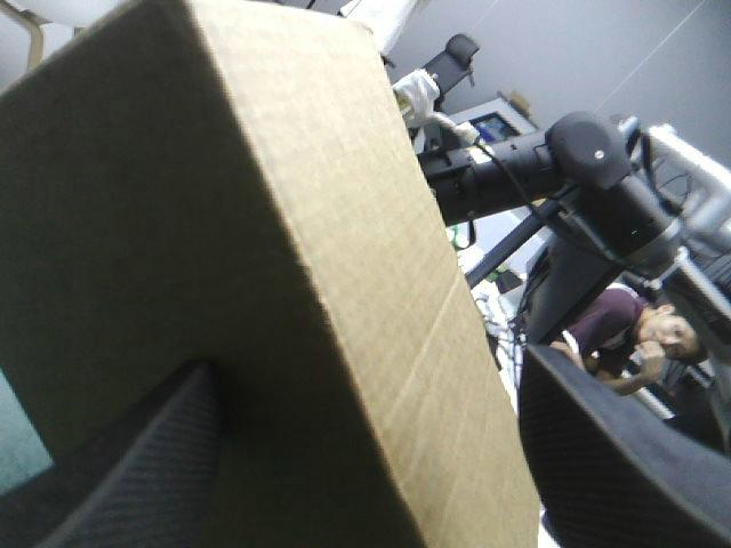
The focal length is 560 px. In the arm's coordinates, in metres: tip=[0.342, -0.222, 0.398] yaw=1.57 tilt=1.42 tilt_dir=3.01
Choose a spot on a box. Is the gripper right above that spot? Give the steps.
Box: at (230, 228)
Going straight down, the gripper lands at: (368, 394)
Error right in the picture ~ -0.044 m
Error up in the picture ~ 0.008 m
Picture right, in the arm's axes = (cos(yaw), sin(yaw)) = (cos(1.57), sin(1.57)) = (0.001, 1.000)
Picture up, in the arm's axes = (-sin(yaw), cos(yaw)) = (-1.000, 0.001)
Move = error right * picture right + error up * picture up = -0.044 * (0.001, 1.000) + 0.008 * (-1.000, 0.001) = (-0.008, -0.044) m
New position = tip + move = (0.342, -0.222) + (-0.008, -0.044) = (0.334, -0.266) m
Distance to move = sqrt((-0.008)**2 + (-0.044)**2) = 0.045 m
Lined up (within 0.02 m)? 0.045 >= 0.02, so no
